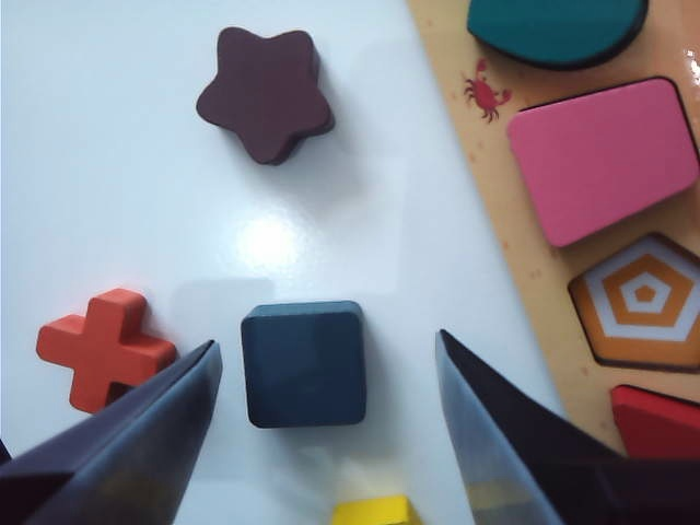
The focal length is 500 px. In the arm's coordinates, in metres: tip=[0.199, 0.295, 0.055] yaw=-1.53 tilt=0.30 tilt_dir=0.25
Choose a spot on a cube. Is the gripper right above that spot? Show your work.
Cube: pixel (304, 362)
Where the gripper would land: (326, 349)
Gap right in the image: about -0.005 m
Gap up in the image: about -0.004 m
Image right, in the arm's axes = (cos(yaw), sin(yaw)) = (cos(-1.53), sin(-1.53)) = (0.041, -0.999)
Image up, in the arm's axes = (-sin(yaw), cos(yaw)) = (0.999, 0.041)
Move = gap right * image right + gap up * image up = -0.005 * (0.041, -0.999) + (-0.004) * (0.999, 0.041) = (-0.004, 0.005) m
Goal = tip + move = (0.199, 0.295) + (-0.004, 0.005) = (0.195, 0.300) m
Length of the move = sqrt((-0.004)^2 + 0.005^2) = 0.006 m
Lined up (within 0.02 m)? 0.006 < 0.02, so yes
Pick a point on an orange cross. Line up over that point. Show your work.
Orange cross: pixel (105, 348)
Where the gripper would land: (326, 349)
Gap right in the image: about -0.059 m
Gap up in the image: about -0.005 m
Image right, in the arm's axes = (cos(yaw), sin(yaw)) = (cos(-1.53), sin(-1.53)) = (0.041, -0.999)
Image up, in the arm's axes = (-sin(yaw), cos(yaw)) = (0.999, 0.041)
Move = gap right * image right + gap up * image up = -0.059 * (0.041, -0.999) + (-0.005) * (0.999, 0.041) = (-0.007, 0.059) m
Goal = tip + move = (0.199, 0.295) + (-0.007, 0.059) = (0.192, 0.354) m
Length of the move = sqrt((-0.007)^2 + 0.059^2) = 0.059 m
Lined up before the move (within 0.02 m)? 0.059 >= 0.02, so no
